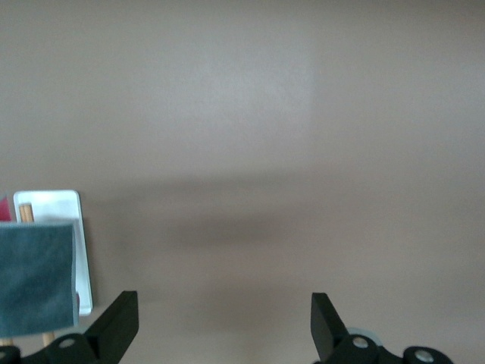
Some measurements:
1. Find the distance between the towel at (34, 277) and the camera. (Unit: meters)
roughly 0.42 meters
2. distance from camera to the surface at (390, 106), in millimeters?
roughly 528 millimeters
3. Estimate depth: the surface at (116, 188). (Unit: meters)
roughly 0.52 meters
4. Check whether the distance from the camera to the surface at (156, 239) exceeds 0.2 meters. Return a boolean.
true
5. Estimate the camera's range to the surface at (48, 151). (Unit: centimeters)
roughly 50 centimeters
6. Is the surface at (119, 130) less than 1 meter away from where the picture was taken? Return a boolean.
true
